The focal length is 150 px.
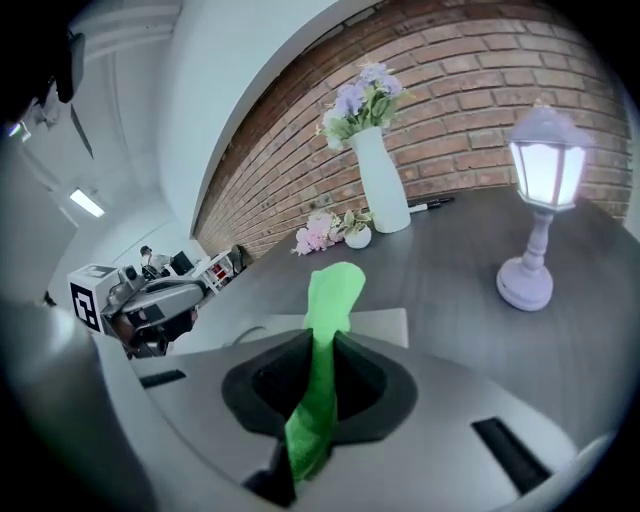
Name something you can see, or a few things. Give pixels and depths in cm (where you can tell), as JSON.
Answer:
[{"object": "small lamp", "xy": [539, 200]}, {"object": "green cloth", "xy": [336, 288], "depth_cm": 11.7}, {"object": "white vase", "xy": [381, 185], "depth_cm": 30.3}]

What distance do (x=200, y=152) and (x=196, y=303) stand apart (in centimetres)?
121.4

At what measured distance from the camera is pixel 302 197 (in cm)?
74.2

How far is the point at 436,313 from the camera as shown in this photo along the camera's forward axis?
14.5cm

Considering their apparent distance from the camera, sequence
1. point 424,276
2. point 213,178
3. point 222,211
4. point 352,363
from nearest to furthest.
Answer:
point 352,363 < point 424,276 < point 213,178 < point 222,211

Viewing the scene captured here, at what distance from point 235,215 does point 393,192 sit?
136.4 cm

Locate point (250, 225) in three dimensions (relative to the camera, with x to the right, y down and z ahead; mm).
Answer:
(-614, -270, 1194)

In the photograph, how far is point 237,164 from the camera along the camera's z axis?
83.5 cm

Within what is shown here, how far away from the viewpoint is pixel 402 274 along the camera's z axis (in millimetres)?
223

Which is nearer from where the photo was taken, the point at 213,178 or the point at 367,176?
the point at 367,176

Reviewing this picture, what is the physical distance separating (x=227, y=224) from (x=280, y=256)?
130.3 cm

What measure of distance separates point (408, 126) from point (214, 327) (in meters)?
0.816

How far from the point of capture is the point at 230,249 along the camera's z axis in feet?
6.236

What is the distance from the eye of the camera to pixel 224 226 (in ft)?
5.087

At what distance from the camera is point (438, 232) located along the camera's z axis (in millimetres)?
262

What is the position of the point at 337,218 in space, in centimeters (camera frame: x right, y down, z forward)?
(4.1, -10.8, 41.3)

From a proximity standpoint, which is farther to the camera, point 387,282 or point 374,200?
point 374,200

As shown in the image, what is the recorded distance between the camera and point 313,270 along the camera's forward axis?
1.195 ft
